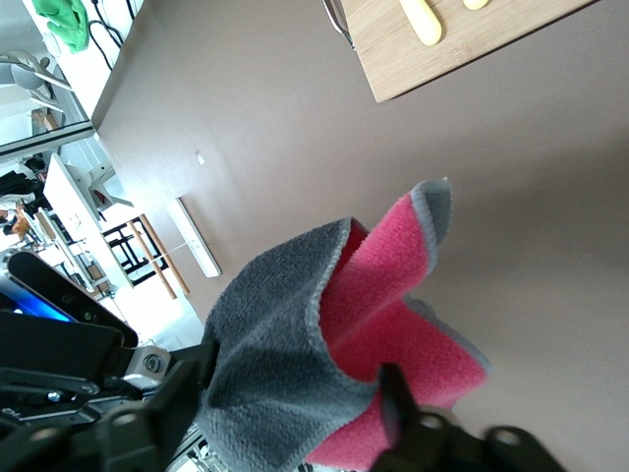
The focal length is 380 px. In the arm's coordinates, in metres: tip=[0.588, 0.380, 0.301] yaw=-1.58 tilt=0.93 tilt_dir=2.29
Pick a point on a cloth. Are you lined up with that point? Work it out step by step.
Cloth: at (289, 385)
Where the gripper would land if lowered vertically: (292, 376)
Offset right in the picture ≈ 0.008 m
Offset up in the picture ≈ 0.013 m (measured parallel to the ground, though from here the point appears below the landing spot)
Picture right, in the arm's axes = (cos(yaw), sin(yaw)) = (cos(-1.58), sin(-1.58)) = (-0.009, -1.000)
Picture up, in the arm's axes = (-sin(yaw), cos(yaw)) = (1.000, -0.009)
Move = offset right × picture right + offset up × picture up = 0.008 × (-0.009, -1.000) + 0.013 × (1.000, -0.009) = (0.013, -0.008) m
Goal = tip + move = (0.588, 0.380) + (0.013, -0.008) = (0.601, 0.372) m
Length of the move = √(0.013² + (-0.008)²) = 0.015 m
Lined up (within 0.02 m)? 0.015 < 0.02, so yes
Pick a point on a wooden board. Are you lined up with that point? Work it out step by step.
Wooden board: at (398, 63)
Where the gripper would land if lowered vertically: (292, 376)
Offset right in the picture ≈ -0.149 m (measured parallel to the ground, though from here the point appears right of the landing spot)
Offset up in the picture ≈ 0.049 m
Picture right, in the arm's axes = (cos(yaw), sin(yaw)) = (cos(-1.58), sin(-1.58)) = (-0.009, -1.000)
Picture up, in the arm's axes = (-sin(yaw), cos(yaw)) = (1.000, -0.009)
Move = offset right × picture right + offset up × picture up = -0.149 × (-0.009, -1.000) + 0.049 × (1.000, -0.009) = (0.050, 0.149) m
Goal = tip + move = (0.588, 0.380) + (0.050, 0.149) = (0.638, 0.529) m
Length of the move = √(0.050² + 0.149²) = 0.157 m
Lined up (within 0.02 m)? 0.157 ≥ 0.02, so no
